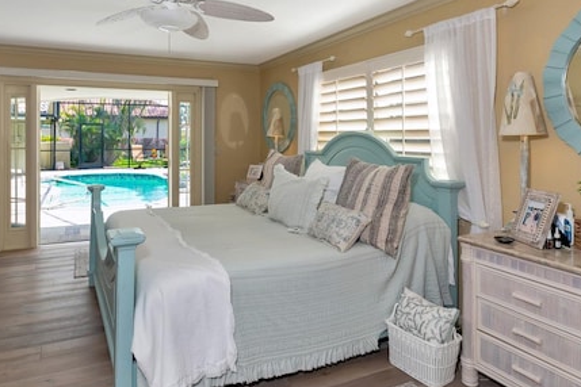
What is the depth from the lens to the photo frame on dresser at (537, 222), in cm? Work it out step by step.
Edges: (544, 191), (526, 244)
True size parallel to the image plane ≈ 28.6 cm
Size in the image = √((544 - 526)² + (244 - 191)²) = 56 px
Focal length ≈ 410 px
Depth = focal length × true size / size in the image = 410 × 28.6 / 56 = 209.4 cm
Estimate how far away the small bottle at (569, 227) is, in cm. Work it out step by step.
Edges: (570, 203), (568, 247)
True size parallel to the image plane ≈ 21.7 cm
Size in the image = √((570 - 568)² + (247 - 203)²) = 44 px
Depth = focal length × true size / size in the image = 410 × 21.7 / 44 = 202.2 cm
